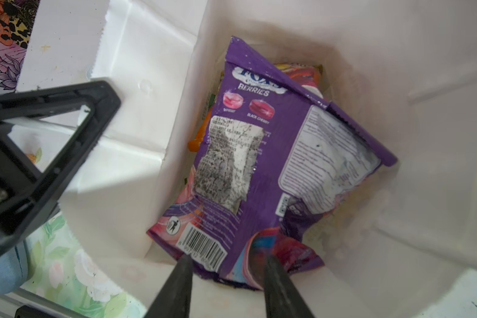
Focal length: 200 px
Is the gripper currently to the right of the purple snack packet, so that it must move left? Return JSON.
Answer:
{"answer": false}
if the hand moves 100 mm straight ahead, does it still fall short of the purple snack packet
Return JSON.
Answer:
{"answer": false}
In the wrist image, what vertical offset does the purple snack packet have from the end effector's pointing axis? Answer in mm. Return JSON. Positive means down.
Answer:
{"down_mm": -28}
